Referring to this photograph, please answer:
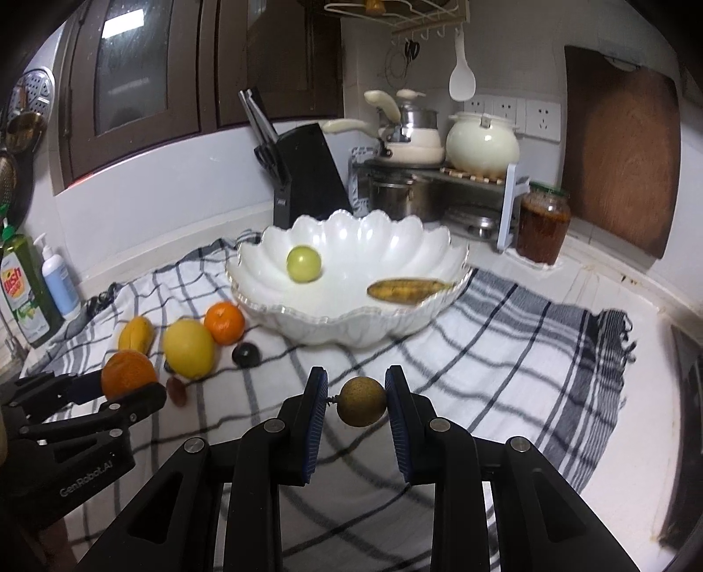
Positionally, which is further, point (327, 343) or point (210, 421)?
point (327, 343)

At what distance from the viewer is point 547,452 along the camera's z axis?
5.86 inches

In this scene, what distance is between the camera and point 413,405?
8.5 centimetres

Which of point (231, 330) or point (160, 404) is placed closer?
point (160, 404)

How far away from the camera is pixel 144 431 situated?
0.172 m

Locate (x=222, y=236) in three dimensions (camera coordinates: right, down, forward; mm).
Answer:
(-297, -146, 539)

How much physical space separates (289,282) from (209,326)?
5.27 inches

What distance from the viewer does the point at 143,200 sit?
40.2 cm

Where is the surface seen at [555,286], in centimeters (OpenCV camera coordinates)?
(33.1, -2.7, 36.1)

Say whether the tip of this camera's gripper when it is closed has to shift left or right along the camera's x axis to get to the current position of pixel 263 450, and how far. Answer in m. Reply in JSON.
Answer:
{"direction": "left", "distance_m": 0.026}

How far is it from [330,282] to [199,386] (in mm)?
212

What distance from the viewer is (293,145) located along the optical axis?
448 mm

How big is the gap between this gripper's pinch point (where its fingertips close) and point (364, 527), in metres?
0.108

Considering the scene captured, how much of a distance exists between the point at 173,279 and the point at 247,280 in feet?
0.716

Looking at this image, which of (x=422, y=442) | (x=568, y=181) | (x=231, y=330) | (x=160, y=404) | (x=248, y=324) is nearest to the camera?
(x=422, y=442)

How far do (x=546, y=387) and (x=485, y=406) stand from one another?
7.5 centimetres

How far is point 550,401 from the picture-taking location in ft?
0.625

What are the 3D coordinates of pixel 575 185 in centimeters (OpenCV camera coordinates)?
(44.2, -23.5, 37.3)

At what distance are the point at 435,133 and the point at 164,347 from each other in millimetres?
634

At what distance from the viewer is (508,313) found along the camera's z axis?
0.293 metres

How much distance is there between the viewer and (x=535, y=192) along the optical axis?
0.374 metres

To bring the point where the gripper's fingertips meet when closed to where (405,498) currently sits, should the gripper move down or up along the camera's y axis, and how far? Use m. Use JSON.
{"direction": "down", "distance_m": 0.094}

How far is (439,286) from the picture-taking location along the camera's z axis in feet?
0.900

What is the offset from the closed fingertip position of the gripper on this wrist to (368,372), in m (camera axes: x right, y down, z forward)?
(0.011, 0.027, 0.113)

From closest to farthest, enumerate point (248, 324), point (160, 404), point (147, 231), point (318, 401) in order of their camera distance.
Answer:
point (318, 401) < point (160, 404) < point (248, 324) < point (147, 231)

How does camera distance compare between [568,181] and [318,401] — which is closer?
[318,401]

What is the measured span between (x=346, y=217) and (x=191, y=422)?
362mm
